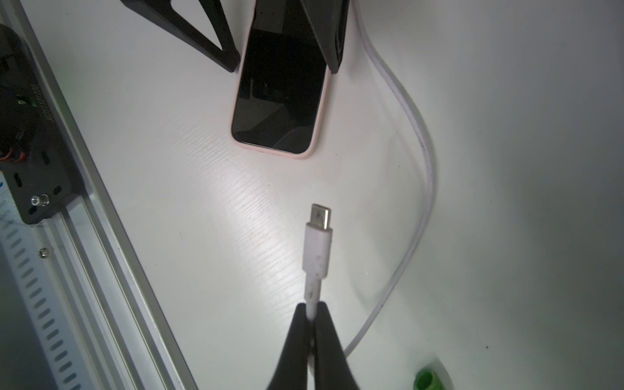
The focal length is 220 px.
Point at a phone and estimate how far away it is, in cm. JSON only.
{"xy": [284, 73], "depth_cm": 18.5}
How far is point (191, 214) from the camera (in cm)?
20.4
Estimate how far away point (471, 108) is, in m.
0.17
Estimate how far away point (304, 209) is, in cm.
18.6
